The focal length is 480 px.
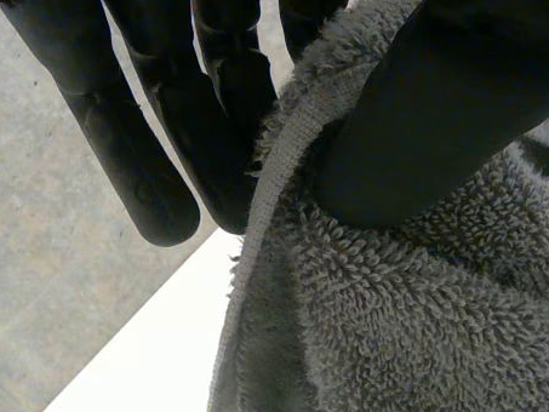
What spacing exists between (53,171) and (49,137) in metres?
0.046

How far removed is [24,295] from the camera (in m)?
0.670

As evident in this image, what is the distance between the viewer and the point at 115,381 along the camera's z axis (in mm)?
601

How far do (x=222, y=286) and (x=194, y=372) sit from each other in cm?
13.2

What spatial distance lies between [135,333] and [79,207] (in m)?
0.195

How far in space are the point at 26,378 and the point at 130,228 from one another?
0.261 metres

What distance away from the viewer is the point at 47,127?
65.8 cm

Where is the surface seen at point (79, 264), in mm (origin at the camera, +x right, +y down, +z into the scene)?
(-281, 86, 693)

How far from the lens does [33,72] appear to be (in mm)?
644

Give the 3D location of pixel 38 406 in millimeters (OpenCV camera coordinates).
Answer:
(-347, 295, 692)

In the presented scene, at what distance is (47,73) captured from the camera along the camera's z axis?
0.651m

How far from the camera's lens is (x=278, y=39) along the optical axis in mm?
766

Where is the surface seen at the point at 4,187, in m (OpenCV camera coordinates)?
(-0.358, -0.024, 0.646)

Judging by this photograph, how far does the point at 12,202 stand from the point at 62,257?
97 millimetres

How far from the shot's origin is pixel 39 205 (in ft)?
2.179

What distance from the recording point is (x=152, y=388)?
521mm

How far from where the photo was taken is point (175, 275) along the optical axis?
0.738 meters

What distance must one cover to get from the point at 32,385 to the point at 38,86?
42.2 cm
